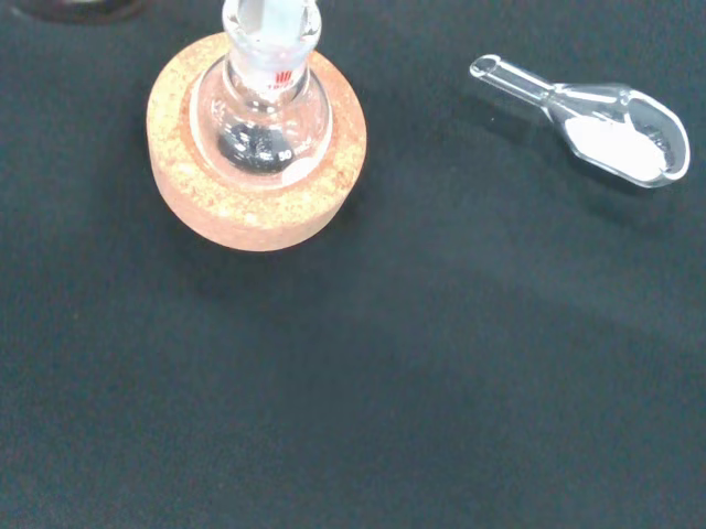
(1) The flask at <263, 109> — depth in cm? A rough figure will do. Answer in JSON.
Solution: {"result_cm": 22}
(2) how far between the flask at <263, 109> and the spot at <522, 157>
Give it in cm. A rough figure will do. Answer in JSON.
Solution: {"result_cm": 13}
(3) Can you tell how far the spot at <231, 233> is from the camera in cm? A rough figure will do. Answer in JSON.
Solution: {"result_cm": 24}
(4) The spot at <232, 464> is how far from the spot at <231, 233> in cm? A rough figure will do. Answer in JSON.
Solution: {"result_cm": 8}
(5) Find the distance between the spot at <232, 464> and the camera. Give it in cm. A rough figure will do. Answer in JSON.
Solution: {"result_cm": 24}
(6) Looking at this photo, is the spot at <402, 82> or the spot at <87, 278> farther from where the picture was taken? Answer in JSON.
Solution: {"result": "spot at <402, 82>"}
